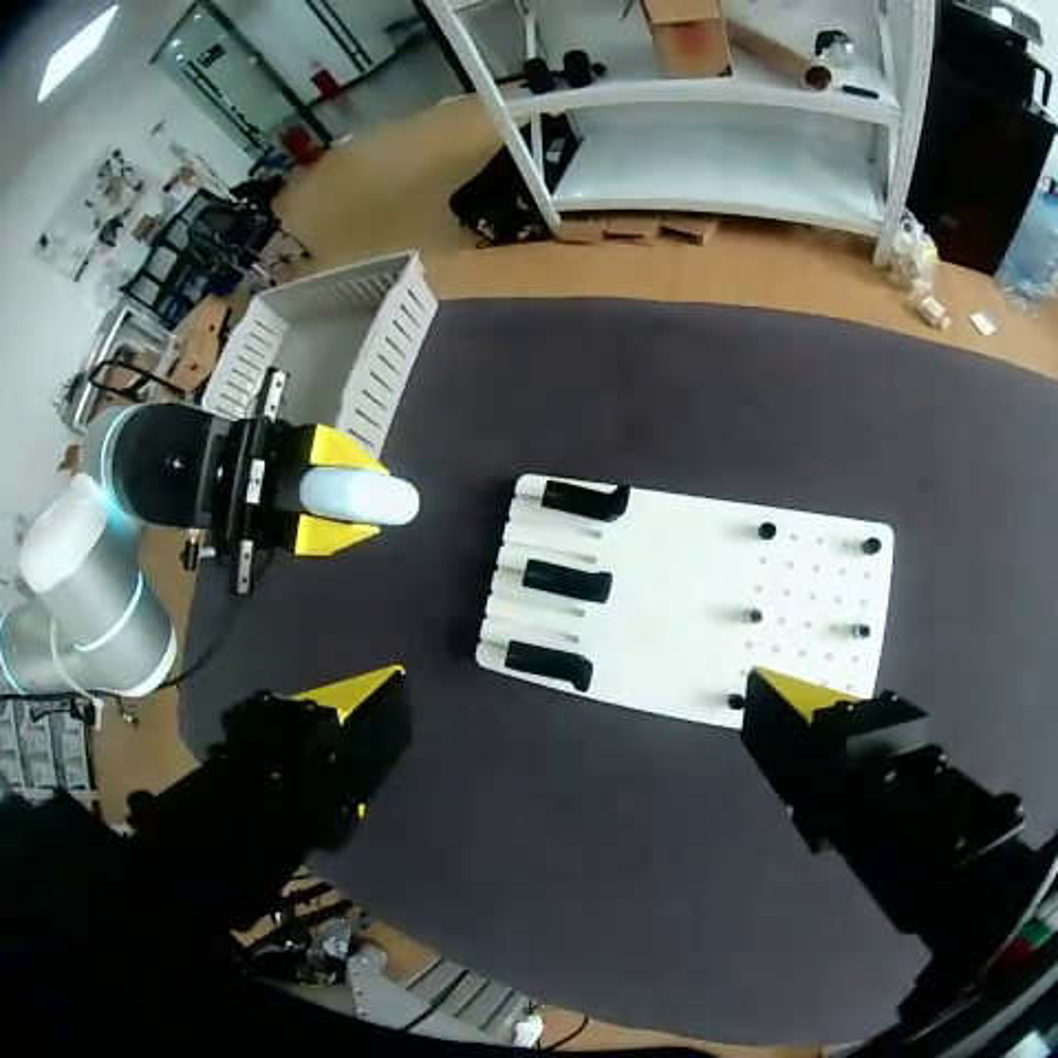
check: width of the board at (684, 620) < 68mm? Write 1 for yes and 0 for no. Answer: 0
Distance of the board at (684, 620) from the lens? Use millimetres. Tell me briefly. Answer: Roughly 317mm from the viewpoint.
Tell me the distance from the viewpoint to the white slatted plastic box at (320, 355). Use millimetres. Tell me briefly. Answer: It's 520mm away.
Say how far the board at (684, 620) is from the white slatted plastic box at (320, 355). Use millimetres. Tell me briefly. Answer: They're about 549mm apart.
